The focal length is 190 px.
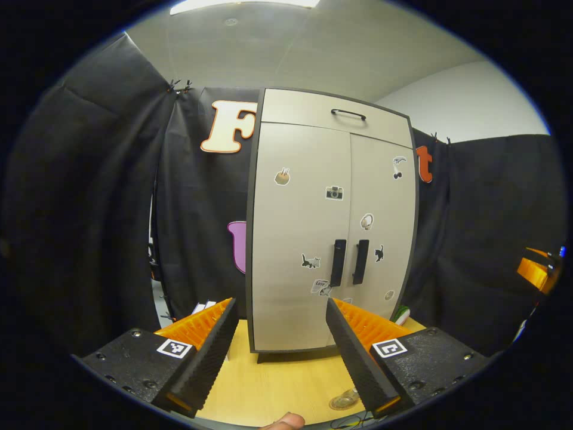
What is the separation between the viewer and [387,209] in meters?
0.49

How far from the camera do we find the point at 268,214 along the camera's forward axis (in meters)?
0.45

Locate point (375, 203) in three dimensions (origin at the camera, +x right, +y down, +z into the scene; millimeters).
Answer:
(244, -35, 482)

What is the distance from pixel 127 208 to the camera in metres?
0.52

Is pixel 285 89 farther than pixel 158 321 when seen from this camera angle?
No

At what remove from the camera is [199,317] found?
10.3 centimetres

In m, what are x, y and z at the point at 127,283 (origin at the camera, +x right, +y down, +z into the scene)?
(-0.621, 0.301, 0.504)

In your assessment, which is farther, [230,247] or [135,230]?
[230,247]

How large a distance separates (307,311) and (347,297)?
4.98 inches

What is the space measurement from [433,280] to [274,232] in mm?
1282

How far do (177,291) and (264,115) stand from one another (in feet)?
2.90

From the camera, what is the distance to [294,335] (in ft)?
1.58

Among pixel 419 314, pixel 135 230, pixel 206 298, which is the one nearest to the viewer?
pixel 135 230

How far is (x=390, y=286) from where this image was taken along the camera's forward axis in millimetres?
507

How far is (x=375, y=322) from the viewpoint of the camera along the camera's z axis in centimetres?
9.7

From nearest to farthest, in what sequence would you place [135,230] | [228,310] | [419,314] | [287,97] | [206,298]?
[228,310], [287,97], [135,230], [206,298], [419,314]

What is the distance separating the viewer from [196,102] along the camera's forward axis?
0.72 meters

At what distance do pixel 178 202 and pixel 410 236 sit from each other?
0.90 meters

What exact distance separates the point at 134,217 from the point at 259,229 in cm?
53.2

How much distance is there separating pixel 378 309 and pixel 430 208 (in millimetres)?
863

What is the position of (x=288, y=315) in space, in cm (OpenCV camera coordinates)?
(0.7, 32.1, 47.3)

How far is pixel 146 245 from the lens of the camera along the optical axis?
2.050 ft

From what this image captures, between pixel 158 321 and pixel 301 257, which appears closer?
pixel 301 257
